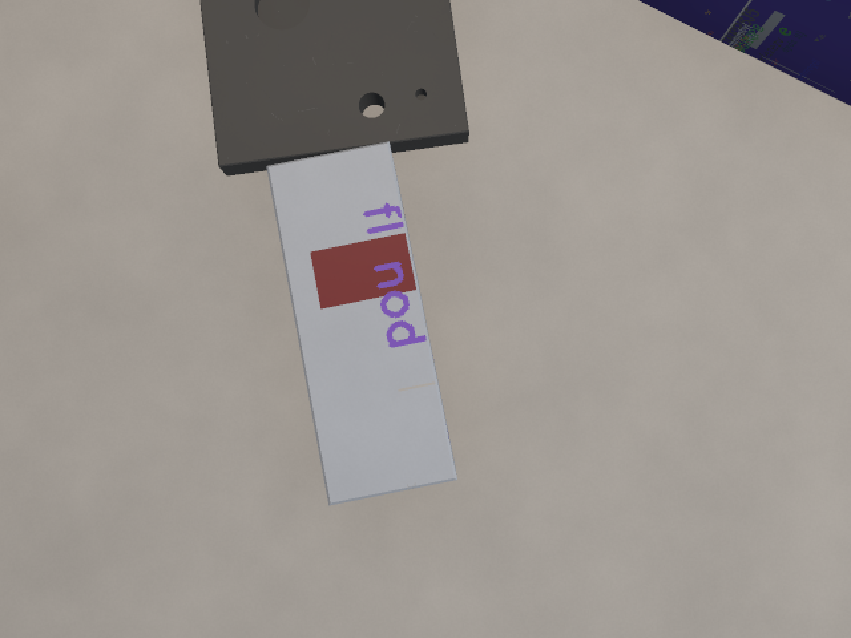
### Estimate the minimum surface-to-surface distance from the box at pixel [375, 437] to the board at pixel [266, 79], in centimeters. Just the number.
1.4

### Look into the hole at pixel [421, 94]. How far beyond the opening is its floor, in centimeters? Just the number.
0.6

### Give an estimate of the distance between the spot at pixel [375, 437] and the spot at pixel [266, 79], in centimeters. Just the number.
15.1

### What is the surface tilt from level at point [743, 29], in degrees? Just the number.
90

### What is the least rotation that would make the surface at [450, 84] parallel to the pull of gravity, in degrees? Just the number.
90

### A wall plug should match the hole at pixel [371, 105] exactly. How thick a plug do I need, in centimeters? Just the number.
1.0

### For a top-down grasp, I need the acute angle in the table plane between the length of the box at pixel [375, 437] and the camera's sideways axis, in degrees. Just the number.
79

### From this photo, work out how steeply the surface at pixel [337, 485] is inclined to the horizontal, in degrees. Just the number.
0

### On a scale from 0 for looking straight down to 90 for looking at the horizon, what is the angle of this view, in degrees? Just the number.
6

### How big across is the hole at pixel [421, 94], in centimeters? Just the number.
0.5

